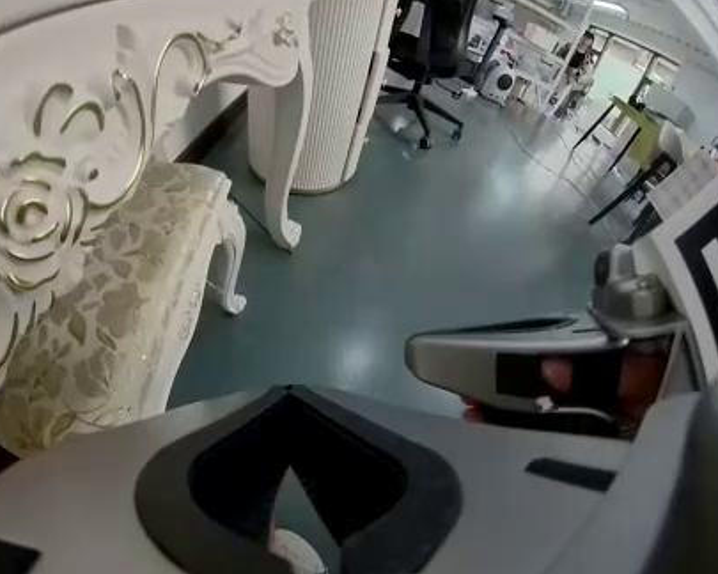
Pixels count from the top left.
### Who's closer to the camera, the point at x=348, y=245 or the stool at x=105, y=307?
the stool at x=105, y=307

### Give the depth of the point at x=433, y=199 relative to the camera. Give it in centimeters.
roughly 109 cm

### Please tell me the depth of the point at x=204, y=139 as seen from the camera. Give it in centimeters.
roughly 82 cm

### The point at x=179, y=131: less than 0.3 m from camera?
no

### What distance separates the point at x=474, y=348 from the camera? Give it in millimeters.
roughly 123 mm

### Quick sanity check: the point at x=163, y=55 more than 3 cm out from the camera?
yes

